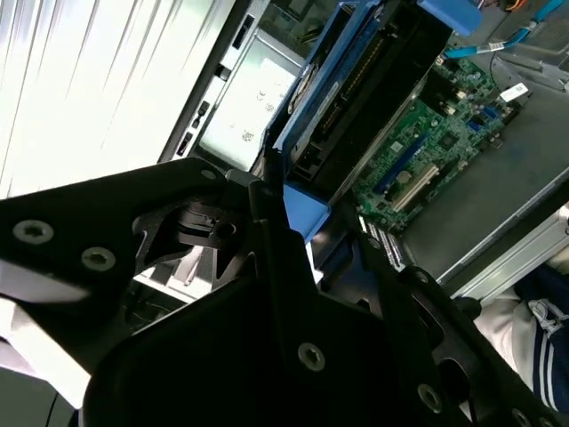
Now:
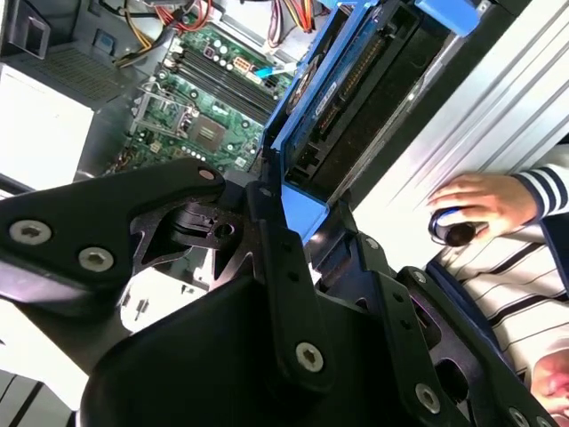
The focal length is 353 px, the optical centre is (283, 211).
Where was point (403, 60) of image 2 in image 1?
moved
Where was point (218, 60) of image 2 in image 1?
hidden
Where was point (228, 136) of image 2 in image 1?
hidden
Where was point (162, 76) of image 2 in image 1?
hidden
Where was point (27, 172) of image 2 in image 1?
[238, 145]
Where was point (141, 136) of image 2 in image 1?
hidden
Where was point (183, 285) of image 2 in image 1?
hidden
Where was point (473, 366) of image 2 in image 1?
on the gripper
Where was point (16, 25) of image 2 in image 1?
out of view
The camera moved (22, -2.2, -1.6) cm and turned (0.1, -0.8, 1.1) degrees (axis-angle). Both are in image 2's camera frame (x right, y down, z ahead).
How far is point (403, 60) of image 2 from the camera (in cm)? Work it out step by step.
In image 1: it moved, so can't triangulate
Depth by eye ~ 12.3 cm
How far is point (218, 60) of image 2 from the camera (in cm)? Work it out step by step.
In image 1: hidden, so can't triangulate
Depth by eye ~ 41.9 cm
